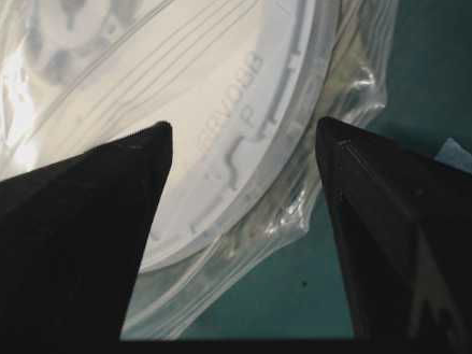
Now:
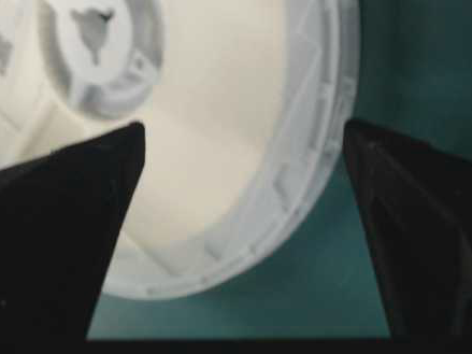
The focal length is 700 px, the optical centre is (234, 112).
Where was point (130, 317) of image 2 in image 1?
out of view
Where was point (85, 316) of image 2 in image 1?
on the gripper
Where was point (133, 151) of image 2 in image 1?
on the gripper
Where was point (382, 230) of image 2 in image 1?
on the gripper
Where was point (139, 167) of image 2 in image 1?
on the gripper
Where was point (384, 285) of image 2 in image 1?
on the gripper
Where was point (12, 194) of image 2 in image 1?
on the gripper
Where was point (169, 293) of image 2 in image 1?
out of view
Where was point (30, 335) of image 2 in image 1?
on the gripper
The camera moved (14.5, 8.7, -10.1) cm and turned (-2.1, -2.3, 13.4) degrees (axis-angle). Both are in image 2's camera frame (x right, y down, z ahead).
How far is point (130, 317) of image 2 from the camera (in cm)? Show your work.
Same point in image 1: out of view, so can't triangulate
Depth by eye ≈ 24.1 cm
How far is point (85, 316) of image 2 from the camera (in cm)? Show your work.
Same point in image 1: it moves with the camera, so can't triangulate
Depth by eye ≈ 12.6 cm
